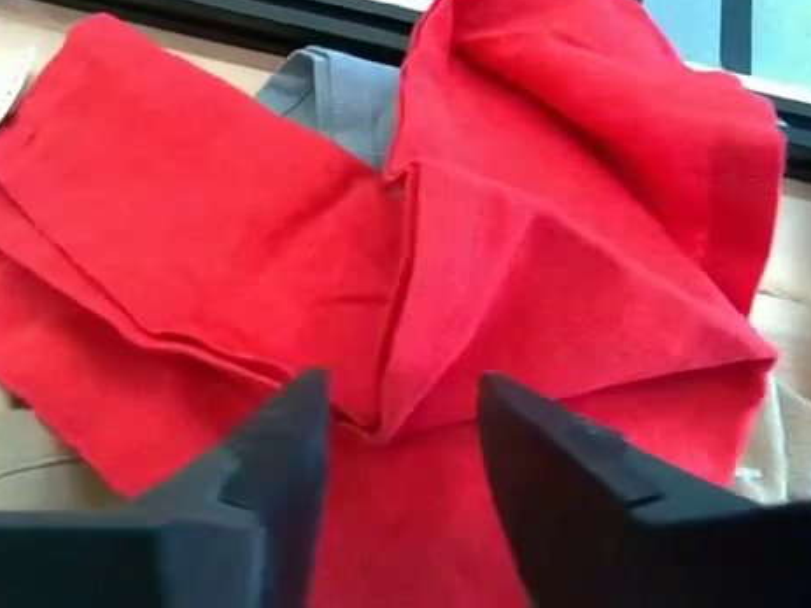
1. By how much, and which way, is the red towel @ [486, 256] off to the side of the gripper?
My estimate is 19 millimeters right.
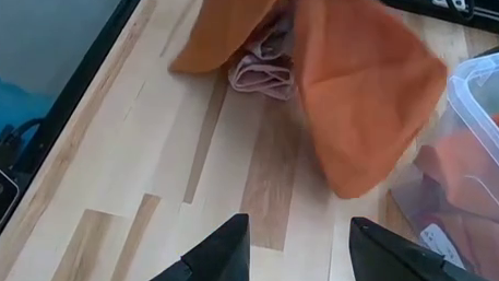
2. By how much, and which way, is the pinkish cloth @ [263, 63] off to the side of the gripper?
My estimate is 15 millimeters left.
